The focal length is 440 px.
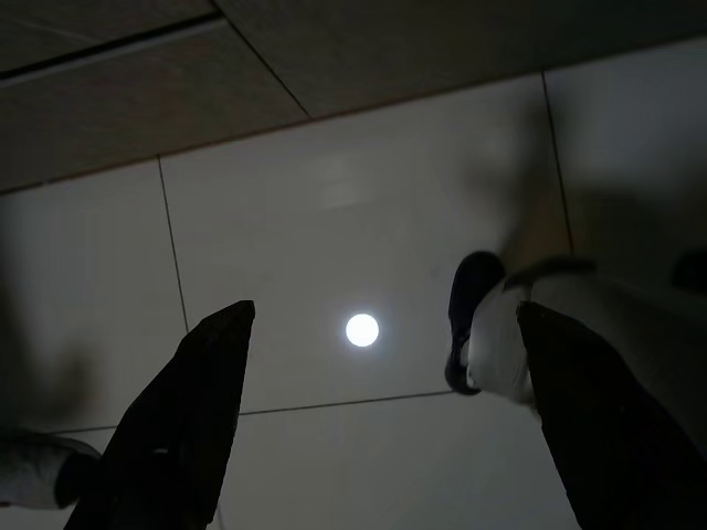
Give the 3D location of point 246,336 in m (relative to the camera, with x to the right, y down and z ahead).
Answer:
(-0.025, 0.016, 0.104)

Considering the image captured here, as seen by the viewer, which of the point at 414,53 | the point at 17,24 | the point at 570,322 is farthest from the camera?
the point at 414,53

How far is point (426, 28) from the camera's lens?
1.225 ft

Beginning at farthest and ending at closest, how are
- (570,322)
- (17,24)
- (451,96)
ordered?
(451,96) → (17,24) → (570,322)

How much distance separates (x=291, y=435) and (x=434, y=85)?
1.681 ft

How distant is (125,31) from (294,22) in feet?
0.408

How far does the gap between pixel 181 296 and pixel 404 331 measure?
0.338 metres

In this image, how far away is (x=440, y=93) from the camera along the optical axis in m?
0.575

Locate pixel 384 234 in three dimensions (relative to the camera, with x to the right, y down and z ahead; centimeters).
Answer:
(4.8, -4.8, 60.3)

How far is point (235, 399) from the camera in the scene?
95mm

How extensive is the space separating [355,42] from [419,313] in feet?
1.166

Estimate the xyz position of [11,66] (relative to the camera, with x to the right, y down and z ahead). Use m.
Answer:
(-0.265, -0.159, 0.336)

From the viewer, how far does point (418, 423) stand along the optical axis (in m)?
0.610

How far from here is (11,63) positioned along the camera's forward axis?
0.333 m

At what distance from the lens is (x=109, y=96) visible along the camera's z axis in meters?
0.410

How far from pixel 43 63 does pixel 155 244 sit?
348 mm

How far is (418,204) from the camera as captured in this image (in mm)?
592

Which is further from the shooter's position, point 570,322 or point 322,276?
point 322,276

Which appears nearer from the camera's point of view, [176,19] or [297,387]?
[176,19]

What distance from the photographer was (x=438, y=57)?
43.6 centimetres

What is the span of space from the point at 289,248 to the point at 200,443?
1.838 ft

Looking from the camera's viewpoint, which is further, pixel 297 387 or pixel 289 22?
pixel 297 387

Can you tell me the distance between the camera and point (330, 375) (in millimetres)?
627
